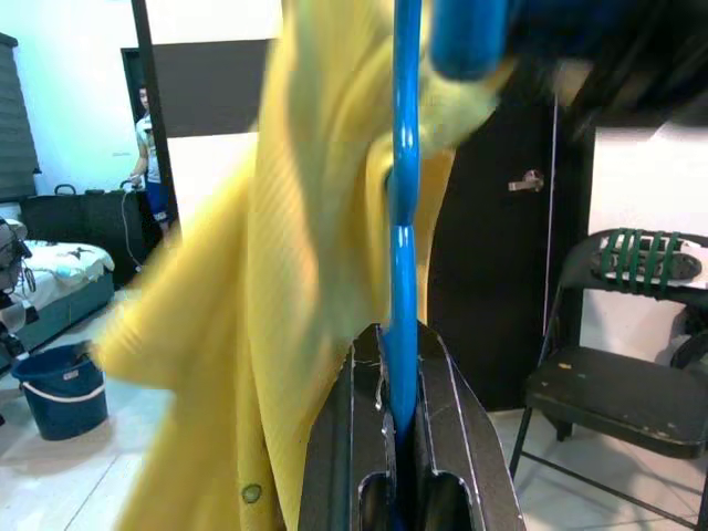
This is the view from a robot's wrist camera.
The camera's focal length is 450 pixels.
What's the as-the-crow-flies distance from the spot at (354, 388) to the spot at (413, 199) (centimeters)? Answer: Straight line: 3.5 centimeters.
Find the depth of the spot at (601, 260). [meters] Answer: Roughly 1.001 meters.
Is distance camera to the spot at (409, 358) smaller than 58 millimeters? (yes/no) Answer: No.
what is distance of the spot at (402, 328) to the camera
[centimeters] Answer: 7.8 centimeters or so.
